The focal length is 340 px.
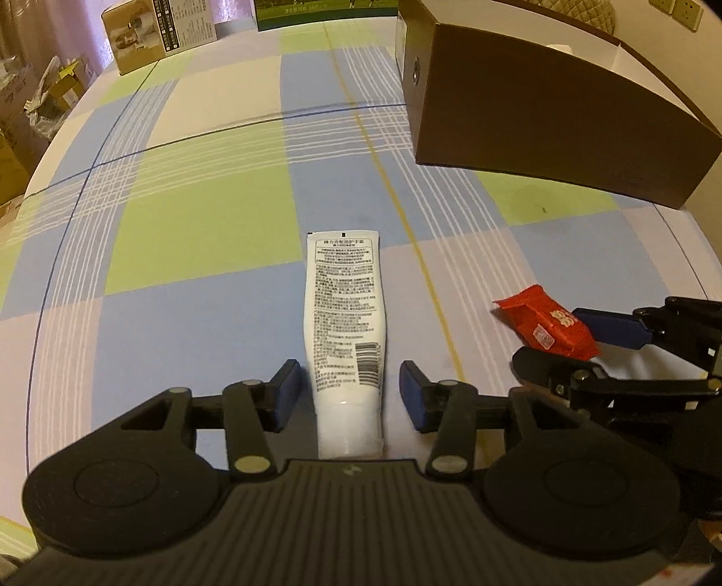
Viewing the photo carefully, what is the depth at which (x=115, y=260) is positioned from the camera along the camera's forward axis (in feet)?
0.671

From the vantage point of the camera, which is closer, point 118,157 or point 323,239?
point 323,239

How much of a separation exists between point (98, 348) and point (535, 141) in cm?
34.4

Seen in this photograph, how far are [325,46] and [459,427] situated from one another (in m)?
0.487

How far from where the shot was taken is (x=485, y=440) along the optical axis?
146 millimetres

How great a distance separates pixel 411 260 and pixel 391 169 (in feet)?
0.283

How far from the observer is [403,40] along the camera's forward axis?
0.274 metres

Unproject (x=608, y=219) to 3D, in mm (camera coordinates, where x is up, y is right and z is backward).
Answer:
(60, 225, -229)

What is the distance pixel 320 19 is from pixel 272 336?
55.8 centimetres

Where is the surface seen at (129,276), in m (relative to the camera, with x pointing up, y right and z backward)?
(0.008, -0.155, -0.198)

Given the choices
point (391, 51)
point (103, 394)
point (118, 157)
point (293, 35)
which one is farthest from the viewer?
point (293, 35)

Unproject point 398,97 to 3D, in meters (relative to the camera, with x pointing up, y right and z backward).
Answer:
(0.196, 0.047, -0.307)

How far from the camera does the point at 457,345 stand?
17.6cm

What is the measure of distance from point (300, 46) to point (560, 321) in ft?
1.518

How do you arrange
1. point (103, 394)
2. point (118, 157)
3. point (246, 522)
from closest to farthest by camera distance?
point (246, 522), point (103, 394), point (118, 157)

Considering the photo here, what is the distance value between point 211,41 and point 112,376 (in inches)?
21.24

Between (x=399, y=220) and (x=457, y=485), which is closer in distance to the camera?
(x=457, y=485)

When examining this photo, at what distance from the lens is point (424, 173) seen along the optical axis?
0.805 feet

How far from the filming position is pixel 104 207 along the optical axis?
23.4 cm

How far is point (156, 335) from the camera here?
176mm

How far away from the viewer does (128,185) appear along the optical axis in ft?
0.806

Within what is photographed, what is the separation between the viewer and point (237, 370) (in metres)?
0.167
